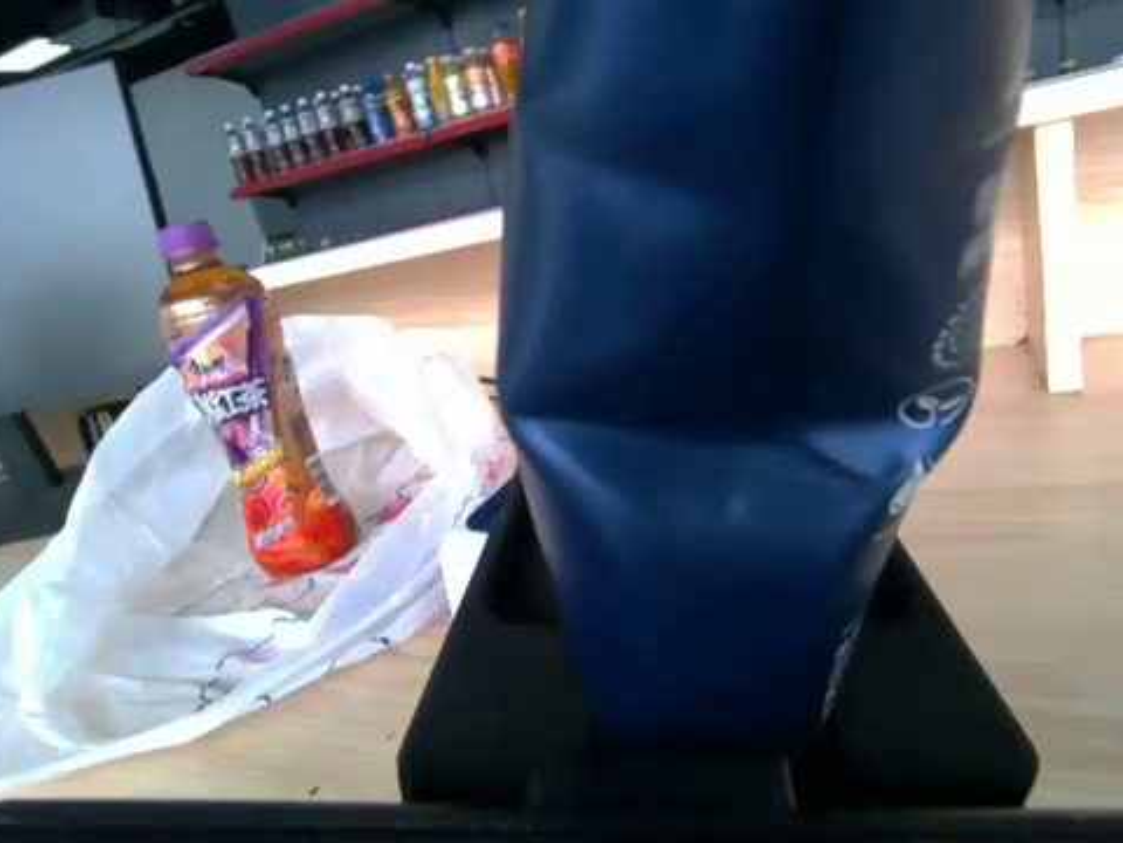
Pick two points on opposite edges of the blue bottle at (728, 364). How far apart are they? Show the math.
Real span ≈ 3.4 cm
Endpoints: (501, 343), (974, 387)
Span in pixels = √((974 − 501)² + (387 − 343)²) = 475 px
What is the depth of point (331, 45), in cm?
242.1
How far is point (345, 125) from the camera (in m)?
2.351
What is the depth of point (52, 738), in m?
0.329
